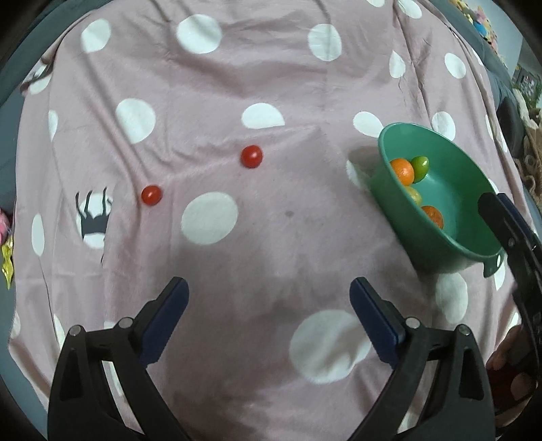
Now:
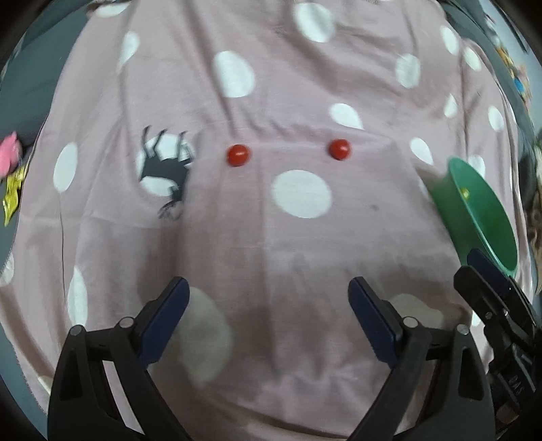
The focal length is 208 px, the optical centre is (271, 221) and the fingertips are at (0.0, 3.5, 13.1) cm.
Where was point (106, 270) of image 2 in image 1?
[73, 314]
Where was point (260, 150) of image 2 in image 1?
[173, 183]
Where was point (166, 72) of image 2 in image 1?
[83, 138]
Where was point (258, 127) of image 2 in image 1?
[166, 161]
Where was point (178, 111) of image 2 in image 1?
[97, 171]
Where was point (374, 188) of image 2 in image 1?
[289, 190]
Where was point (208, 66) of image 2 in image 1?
[115, 119]
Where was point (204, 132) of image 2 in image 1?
[118, 184]
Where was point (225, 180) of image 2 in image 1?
[142, 222]
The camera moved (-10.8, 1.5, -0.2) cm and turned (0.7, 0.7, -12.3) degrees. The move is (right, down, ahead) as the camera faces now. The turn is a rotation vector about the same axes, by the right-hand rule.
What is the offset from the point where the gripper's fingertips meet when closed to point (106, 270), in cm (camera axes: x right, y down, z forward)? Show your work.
In image 1: (73, 314)
Lens distortion: too large to triangulate
Estimated depth ≈ 14.0 cm
Right of the camera ≈ -14.9 cm
Down from the camera ≈ 4.4 cm
Offset = (right, down, depth) - fingertips = (-14.9, 4.4, 14.0) - (0.0, 3.5, 13.1) = (-14.9, 0.9, 0.9) cm
Is that point where the fingertips would close? no
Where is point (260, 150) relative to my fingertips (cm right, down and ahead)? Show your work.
In image 1: (173, 183)
Lens distortion: too large to triangulate
Estimated depth ≈ 26.0 cm
Right of the camera ≈ -1.4 cm
Down from the camera ≈ -9.2 cm
Offset = (right, down, depth) - fingertips = (-1.4, -9.2, 26.0) - (0.0, 3.5, 13.1) = (-1.4, -12.7, 12.9) cm
Is that point where the fingertips would close? no
